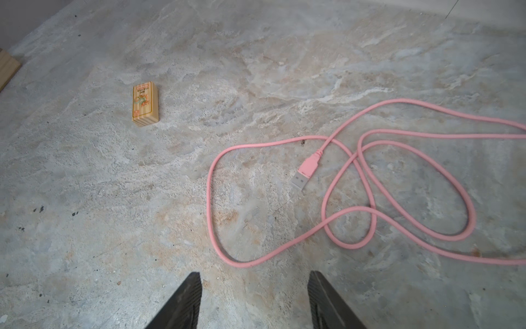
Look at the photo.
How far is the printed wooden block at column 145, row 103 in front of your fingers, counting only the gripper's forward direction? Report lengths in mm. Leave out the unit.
203
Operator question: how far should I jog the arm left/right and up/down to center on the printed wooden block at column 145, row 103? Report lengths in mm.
141 left and 58 up
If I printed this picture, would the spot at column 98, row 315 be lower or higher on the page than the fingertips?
lower
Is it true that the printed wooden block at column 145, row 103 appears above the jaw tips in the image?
yes
